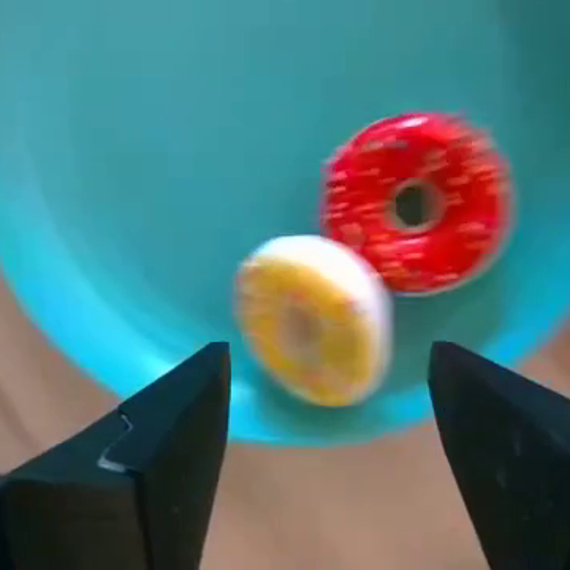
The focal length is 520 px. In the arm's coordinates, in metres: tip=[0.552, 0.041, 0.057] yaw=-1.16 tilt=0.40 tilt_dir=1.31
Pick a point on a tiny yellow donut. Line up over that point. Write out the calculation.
Tiny yellow donut: pixel (314, 322)
Going straight down, the gripper lands at: (360, 348)
Gap right in the picture ≈ -0.012 m
Gap up in the picture ≈ 0.005 m
Picture right, in the arm's axes = (cos(yaw), sin(yaw)) = (cos(-1.16), sin(-1.16)) = (0.399, -0.917)
Picture up, in the arm's axes = (-sin(yaw), cos(yaw)) = (0.917, 0.399)
Move = gap right × picture right + gap up × picture up = -0.012 × (0.399, -0.917) + 0.005 × (0.917, 0.399) = (0.000, 0.013) m
New position = tip + move = (0.552, 0.041) + (0.000, 0.013) = (0.552, 0.054) m
Length of the move = √(0.000² + 0.013²) = 0.013 m
Already lined up (within 0.02 m)? 0.013 < 0.02, so yes
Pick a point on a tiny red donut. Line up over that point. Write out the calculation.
Tiny red donut: pixel (417, 201)
Going straight down, the gripper lands at: (360, 348)
Gap right in the picture ≈ 0.012 m
Gap up in the picture ≈ 0.036 m
Picture right, in the arm's axes = (cos(yaw), sin(yaw)) = (cos(-1.16), sin(-1.16)) = (0.399, -0.917)
Picture up, in the arm's axes = (-sin(yaw), cos(yaw)) = (0.917, 0.399)
Move = gap right × picture right + gap up × picture up = 0.012 × (0.399, -0.917) + 0.036 × (0.917, 0.399) = (0.038, 0.003) m
New position = tip + move = (0.552, 0.041) + (0.038, 0.003) = (0.590, 0.044) m
Length of the move = √(0.038² + 0.003²) = 0.038 m
Already lined up (within 0.02 m)? 0.038 ≥ 0.02, so no
